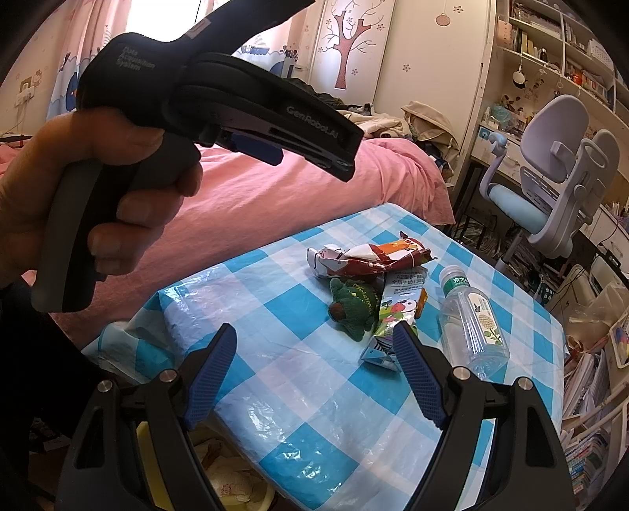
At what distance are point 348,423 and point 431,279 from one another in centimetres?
25.3

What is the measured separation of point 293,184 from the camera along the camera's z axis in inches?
15.63

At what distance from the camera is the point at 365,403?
18.0 centimetres

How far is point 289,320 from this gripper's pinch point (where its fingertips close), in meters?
0.112

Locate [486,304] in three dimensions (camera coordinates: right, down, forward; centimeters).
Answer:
(20.0, 4.6, 22.8)

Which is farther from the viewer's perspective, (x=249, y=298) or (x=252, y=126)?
(x=249, y=298)

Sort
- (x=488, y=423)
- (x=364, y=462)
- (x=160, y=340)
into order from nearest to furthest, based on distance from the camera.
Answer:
(x=364, y=462)
(x=488, y=423)
(x=160, y=340)

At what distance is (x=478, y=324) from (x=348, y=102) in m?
1.603

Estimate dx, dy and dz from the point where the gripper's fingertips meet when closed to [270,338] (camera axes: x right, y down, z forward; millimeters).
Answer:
(-42, 32, 86)

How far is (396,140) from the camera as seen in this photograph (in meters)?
0.783

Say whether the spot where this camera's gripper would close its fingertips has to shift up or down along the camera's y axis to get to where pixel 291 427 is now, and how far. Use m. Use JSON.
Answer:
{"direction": "down", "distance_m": 0.087}

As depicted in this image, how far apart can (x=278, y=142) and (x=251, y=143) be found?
0.097 meters

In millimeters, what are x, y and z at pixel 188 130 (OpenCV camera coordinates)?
(-48, -52, 73)

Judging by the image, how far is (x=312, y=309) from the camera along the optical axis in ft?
0.834

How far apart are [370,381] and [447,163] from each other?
879mm

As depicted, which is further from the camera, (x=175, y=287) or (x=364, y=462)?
(x=175, y=287)

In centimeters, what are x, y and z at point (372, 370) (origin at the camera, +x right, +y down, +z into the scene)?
(5.5, 9.9, 20.8)

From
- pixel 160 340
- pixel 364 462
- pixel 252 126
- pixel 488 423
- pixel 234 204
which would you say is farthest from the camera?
pixel 234 204

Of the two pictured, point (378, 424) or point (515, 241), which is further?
point (515, 241)

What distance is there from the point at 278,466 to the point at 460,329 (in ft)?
0.703

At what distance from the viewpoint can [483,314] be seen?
213 millimetres

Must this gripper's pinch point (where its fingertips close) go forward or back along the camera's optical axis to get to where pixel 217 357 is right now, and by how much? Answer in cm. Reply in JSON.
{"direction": "back", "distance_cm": 3.5}

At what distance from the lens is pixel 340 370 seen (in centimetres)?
20.3

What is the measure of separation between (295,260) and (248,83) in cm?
25.2

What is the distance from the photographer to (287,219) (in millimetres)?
365

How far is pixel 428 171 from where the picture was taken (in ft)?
2.349

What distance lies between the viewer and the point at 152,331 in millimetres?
232
